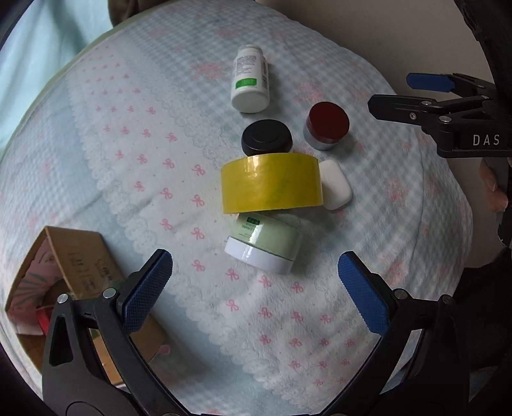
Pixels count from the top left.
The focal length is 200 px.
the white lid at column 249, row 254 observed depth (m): 0.160
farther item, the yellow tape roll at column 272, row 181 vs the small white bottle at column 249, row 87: small white bottle
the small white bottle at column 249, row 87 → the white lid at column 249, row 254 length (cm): 18.2
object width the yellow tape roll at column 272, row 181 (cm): 4.1
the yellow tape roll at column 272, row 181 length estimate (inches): 3.3
